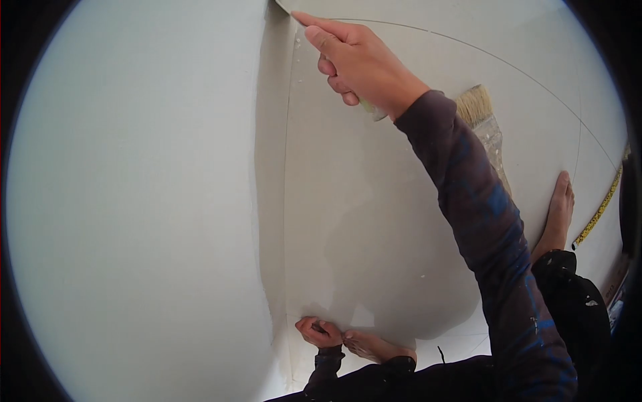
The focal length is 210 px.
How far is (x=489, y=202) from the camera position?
0.490ft

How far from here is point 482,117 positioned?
0.635 feet

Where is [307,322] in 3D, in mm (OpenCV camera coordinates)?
(-34, 266, 416)

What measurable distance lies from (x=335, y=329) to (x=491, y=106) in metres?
0.53

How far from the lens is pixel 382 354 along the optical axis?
0.39 metres

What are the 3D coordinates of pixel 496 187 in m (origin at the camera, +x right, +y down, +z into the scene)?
(0.170, -0.018, 0.146)

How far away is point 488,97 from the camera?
181mm

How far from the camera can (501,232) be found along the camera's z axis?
0.15m

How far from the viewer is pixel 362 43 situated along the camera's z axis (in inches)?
5.11

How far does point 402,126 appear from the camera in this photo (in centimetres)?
17.4

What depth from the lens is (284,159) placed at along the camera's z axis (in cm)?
30.5

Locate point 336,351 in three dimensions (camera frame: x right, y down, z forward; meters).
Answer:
(0.036, 0.363, 0.420)

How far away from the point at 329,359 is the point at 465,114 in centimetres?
54.9

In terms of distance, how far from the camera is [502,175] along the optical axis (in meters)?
0.22
